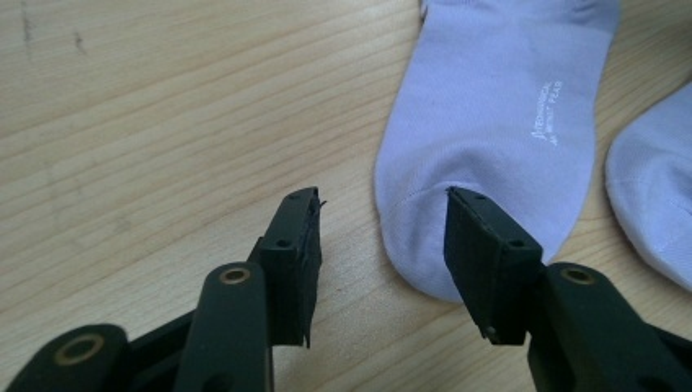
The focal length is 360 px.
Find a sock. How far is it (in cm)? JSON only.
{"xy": [488, 134], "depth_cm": 13.1}
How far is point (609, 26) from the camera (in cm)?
17.4
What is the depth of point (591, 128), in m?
0.145
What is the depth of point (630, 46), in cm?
17.4
